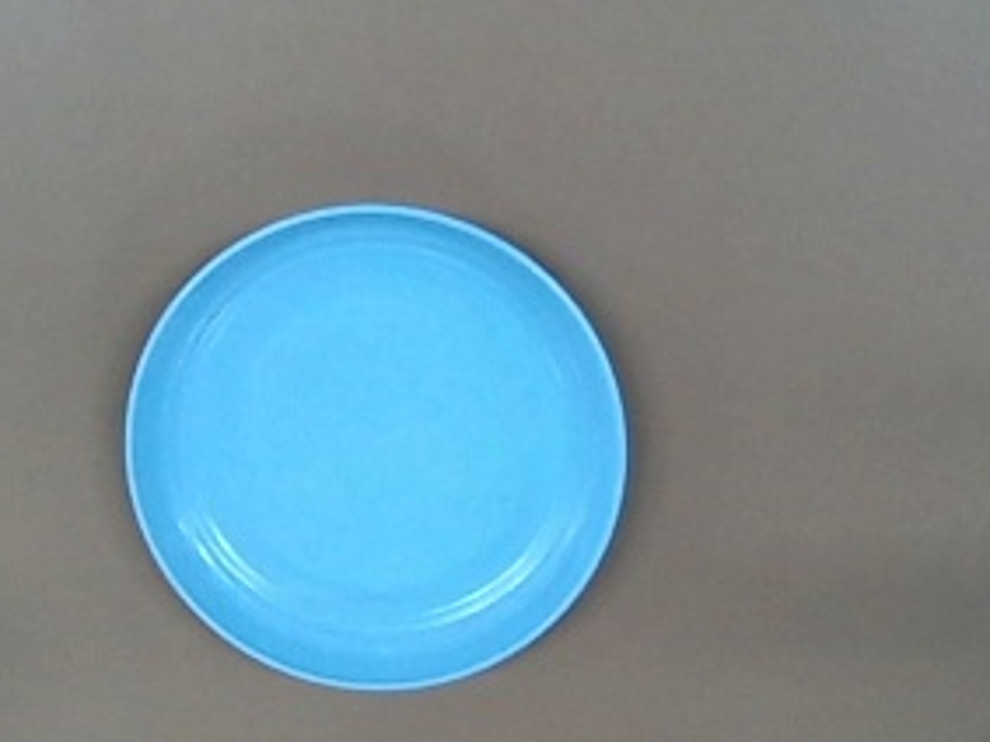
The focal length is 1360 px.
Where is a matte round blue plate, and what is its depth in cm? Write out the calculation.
Pixel: (376, 446)
Edges: (124, 448), (627, 448)
Apparent size = 627 - 124 = 503 px
Actual size ~ 20.2 cm
Depth = focal length * actual size / apparent size = 1360 * 20.2 / 503 = 54.6 cm
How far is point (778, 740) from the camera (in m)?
0.584
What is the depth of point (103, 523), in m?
0.575
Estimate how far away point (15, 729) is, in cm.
59.8
